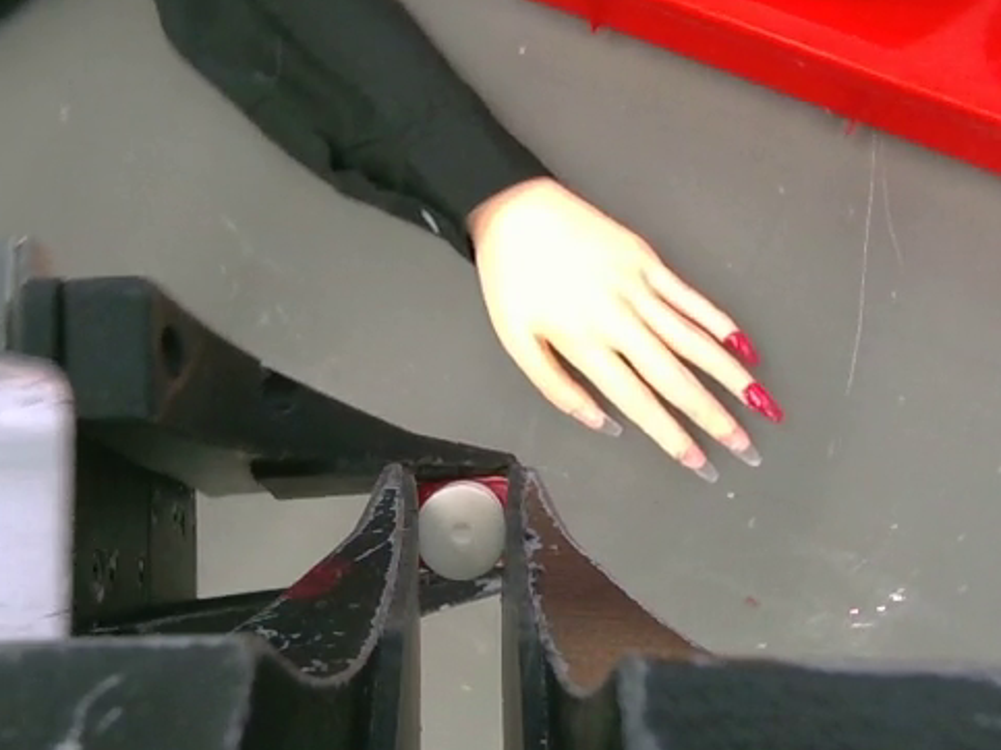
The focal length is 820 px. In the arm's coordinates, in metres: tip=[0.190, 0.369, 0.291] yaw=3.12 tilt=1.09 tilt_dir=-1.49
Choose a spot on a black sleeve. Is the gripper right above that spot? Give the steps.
Black sleeve: at (268, 3)
Spot straight below the gripper: (577, 525)
Error right in the image ≈ -0.158 m
Error up in the image ≈ 0.277 m
Image right, in the arm's axes = (cos(yaw), sin(yaw)) = (cos(3.12), sin(3.12)) = (-1.000, 0.022)
Image up, in the arm's axes = (-sin(yaw), cos(yaw)) = (-0.022, -1.000)
Move = error right * image right + error up * image up = -0.158 * (-1.000, 0.022) + 0.277 * (-0.022, -1.000) = (0.152, -0.280) m
New position = tip + move = (0.190, 0.369) + (0.152, -0.280) = (0.342, 0.089) m
Distance to move = sqrt(0.152^2 + (-0.280)^2) = 0.319 m
Lined up (within 0.02 m)? 0.319 >= 0.02, so no
